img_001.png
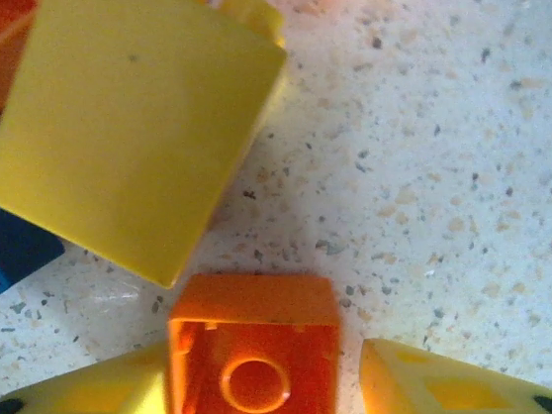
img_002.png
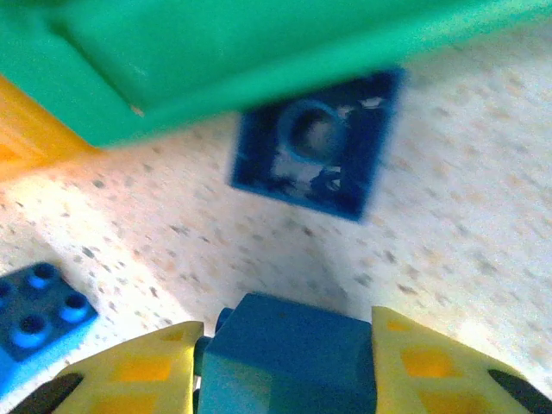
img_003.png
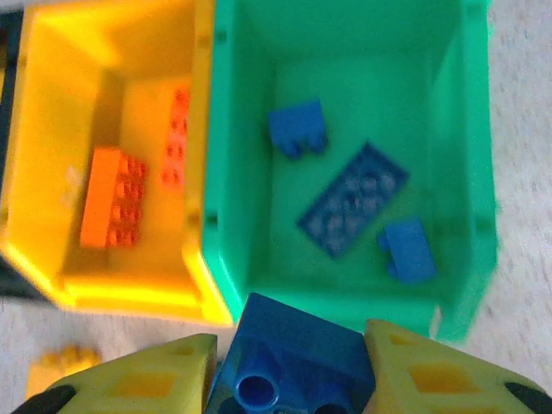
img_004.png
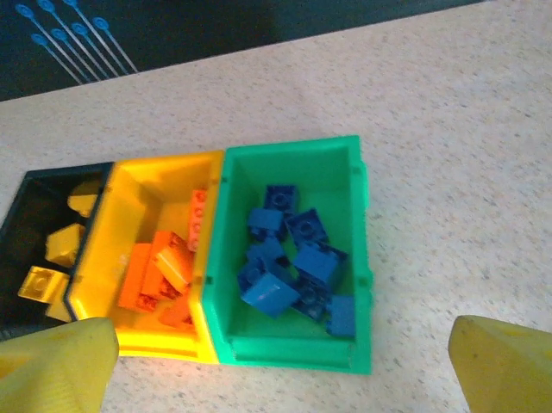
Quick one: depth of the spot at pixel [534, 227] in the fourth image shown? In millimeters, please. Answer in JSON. {"estimate_mm": 284}
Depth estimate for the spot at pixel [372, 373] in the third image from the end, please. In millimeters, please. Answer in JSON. {"estimate_mm": 78}
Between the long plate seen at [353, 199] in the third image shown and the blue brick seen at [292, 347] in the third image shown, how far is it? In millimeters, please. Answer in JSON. {"estimate_mm": 145}
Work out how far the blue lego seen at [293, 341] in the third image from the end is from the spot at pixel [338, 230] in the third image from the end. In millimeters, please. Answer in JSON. {"estimate_mm": 33}
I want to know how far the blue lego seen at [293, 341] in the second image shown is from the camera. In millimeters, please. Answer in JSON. {"estimate_mm": 83}
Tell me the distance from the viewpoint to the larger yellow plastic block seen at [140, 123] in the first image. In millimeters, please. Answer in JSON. {"estimate_mm": 53}
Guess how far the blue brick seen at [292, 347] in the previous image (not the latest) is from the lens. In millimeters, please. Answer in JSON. {"estimate_mm": 74}
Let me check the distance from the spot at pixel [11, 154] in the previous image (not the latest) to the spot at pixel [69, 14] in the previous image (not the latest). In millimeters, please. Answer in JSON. {"estimate_mm": 84}
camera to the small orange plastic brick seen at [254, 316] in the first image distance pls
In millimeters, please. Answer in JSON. {"estimate_mm": 70}
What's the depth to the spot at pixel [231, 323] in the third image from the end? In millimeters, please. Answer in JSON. {"estimate_mm": 88}
